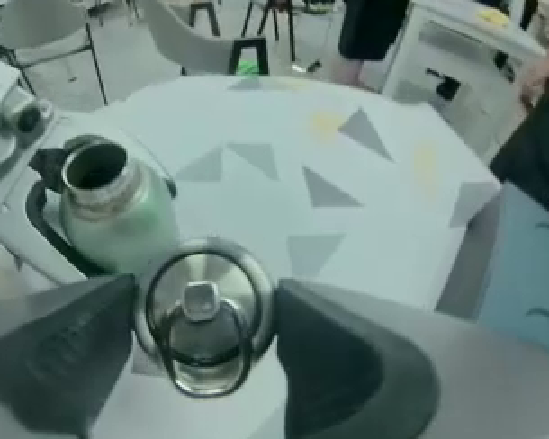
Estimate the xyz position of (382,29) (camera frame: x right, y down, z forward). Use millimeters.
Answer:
(558, -846, 1065)

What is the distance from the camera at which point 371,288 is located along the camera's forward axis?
0.245 metres

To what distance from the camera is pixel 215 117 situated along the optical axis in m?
0.331

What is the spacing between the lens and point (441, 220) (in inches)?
11.67

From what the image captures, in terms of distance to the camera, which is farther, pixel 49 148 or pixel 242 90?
pixel 242 90

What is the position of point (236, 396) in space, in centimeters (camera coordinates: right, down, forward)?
(-2.2, 13.1, 19.0)

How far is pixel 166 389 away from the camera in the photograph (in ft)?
0.582

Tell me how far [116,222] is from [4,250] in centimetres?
18.4

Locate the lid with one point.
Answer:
(202,319)

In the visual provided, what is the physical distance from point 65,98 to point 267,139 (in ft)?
5.717

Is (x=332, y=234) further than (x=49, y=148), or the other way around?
(x=332, y=234)

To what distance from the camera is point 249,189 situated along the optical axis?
27.8 centimetres

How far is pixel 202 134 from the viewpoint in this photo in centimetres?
31.1

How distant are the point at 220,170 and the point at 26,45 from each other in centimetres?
131.4

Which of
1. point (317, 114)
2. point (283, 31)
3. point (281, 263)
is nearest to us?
point (281, 263)

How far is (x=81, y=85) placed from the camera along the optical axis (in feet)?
4.464

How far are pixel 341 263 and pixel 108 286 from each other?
20.6cm

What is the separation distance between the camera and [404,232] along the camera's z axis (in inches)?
11.07
